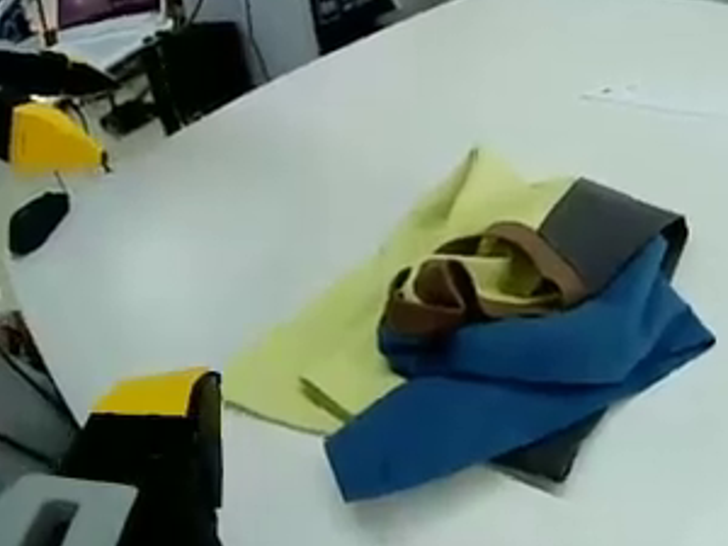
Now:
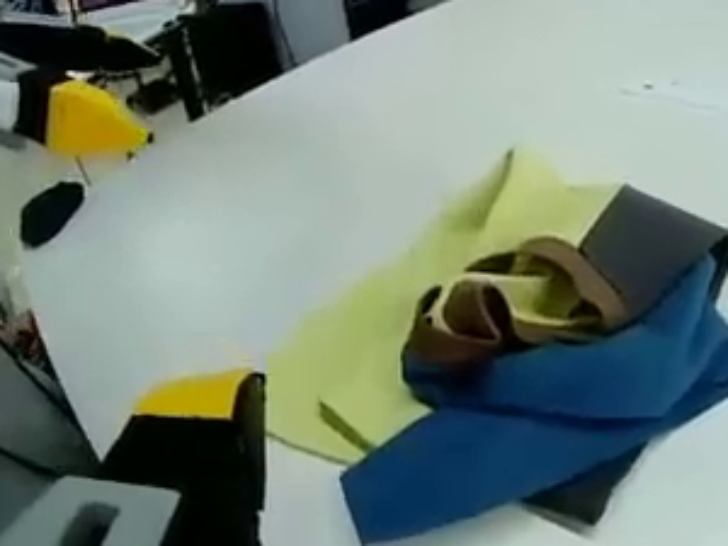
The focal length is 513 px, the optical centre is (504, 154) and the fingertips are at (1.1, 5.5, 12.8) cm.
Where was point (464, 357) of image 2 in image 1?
[434, 327]
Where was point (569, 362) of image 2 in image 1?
[532, 335]
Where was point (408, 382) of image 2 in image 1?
[384, 353]
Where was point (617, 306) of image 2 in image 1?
[575, 283]
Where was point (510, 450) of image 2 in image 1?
[479, 414]
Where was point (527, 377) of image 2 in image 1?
[493, 349]
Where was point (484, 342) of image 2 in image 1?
[451, 311]
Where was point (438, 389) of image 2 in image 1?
[411, 360]
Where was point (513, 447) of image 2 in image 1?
[481, 412]
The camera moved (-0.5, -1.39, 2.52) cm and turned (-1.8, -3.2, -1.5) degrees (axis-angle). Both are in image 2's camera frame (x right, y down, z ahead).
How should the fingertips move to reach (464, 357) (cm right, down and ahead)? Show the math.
In image 1: (434, 327)
Lens distortion: small
Without the rotation = (434, 327) rotated by (1.8, 3.2, 1.5) degrees = (459, 307)
Disparity in y = 307 − 357 = -50 px
Pixels from centre = 307 − 154 = 153 px
Depth = (focal length × move down − pixels from centre × move ahead) / disparity = (513 × (-1.39) − 153 × 2.52) / (-50) = (-713.07 − 385.56) / (-50) = -1098.63 / (-50) = 22.0 cm
Right of the camera ≈ -1.8 cm
Down from the camera ≈ 9.3 cm
From the fingertips = (right, down, depth) − fingertips = (-1.8, 9.3, 22.0) − (1.1, 5.5, 12.8) = (-2.9, 3.8, 9.2) cm
Between the fingers? no
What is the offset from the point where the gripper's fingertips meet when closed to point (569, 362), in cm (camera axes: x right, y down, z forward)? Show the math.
In image 1: (532, 335)
Lens distortion: too large to triangulate
Estimated depth ≈ 21.6 cm
Right of the camera ≈ 2.9 cm
Down from the camera ≈ 9.4 cm
From the fingertips = (right, down, depth) − fingertips = (2.9, 9.4, 21.6) − (1.1, 5.5, 12.8) = (1.8, 3.9, 8.8) cm
Between the fingers? no
